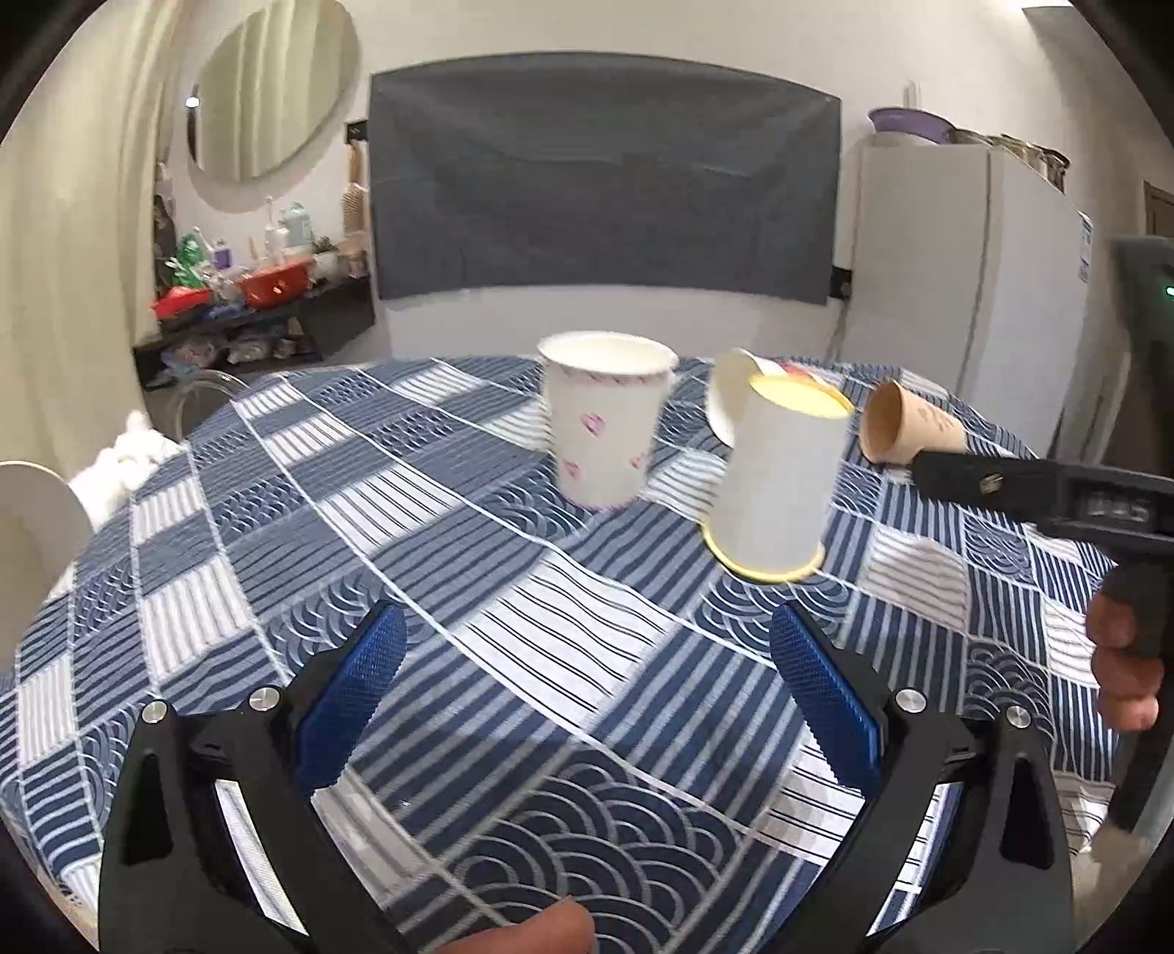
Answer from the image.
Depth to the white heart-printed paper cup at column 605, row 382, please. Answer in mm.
216 millimeters
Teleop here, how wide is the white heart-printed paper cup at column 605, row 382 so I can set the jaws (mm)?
60 millimeters
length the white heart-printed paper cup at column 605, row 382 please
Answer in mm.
104 millimeters
